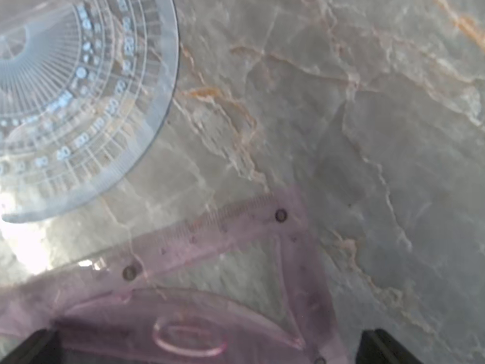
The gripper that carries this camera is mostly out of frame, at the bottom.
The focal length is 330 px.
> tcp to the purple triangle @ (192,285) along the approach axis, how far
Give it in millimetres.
16 millimetres.
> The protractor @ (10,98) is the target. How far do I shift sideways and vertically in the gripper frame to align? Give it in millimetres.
61 millimetres left and 60 millimetres up.
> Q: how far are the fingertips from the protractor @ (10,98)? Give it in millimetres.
93 millimetres.
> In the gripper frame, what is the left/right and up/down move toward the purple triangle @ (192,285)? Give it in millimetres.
5 millimetres left and 8 millimetres up.
